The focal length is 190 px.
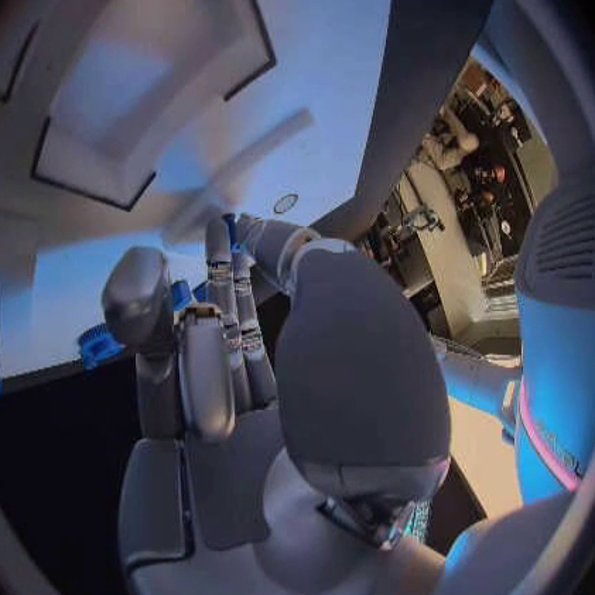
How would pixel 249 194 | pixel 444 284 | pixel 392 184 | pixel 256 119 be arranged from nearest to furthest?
1. pixel 256 119
2. pixel 249 194
3. pixel 392 184
4. pixel 444 284

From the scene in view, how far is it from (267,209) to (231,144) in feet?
0.231

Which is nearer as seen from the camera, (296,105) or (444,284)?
(296,105)

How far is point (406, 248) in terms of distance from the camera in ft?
4.422

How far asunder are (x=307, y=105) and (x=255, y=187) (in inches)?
2.06

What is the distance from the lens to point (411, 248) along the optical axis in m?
1.351

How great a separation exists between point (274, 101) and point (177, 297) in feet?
0.487

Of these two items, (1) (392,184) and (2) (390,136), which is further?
(1) (392,184)

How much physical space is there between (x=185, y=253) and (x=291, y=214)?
10.6 centimetres

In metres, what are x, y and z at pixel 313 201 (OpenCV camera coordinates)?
(0.017, -0.080, 0.190)

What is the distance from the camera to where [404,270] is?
1332 mm

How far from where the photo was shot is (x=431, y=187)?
205.2 cm

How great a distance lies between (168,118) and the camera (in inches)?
1.70

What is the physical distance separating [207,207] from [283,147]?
0.054 m

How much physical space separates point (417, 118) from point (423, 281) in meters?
1.524

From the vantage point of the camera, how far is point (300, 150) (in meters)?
0.108

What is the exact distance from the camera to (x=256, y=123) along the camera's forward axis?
0.075 metres

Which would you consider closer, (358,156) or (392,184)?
(358,156)

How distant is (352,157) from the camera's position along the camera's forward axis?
5.89 inches

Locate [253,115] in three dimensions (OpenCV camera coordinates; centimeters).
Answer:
(-1.9, -6.7, 7.0)

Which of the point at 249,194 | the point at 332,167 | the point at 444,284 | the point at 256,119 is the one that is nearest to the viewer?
the point at 256,119

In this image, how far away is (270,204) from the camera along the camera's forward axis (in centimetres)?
14.2

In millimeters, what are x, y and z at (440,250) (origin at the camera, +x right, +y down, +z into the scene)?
(2007, -512, 2224)
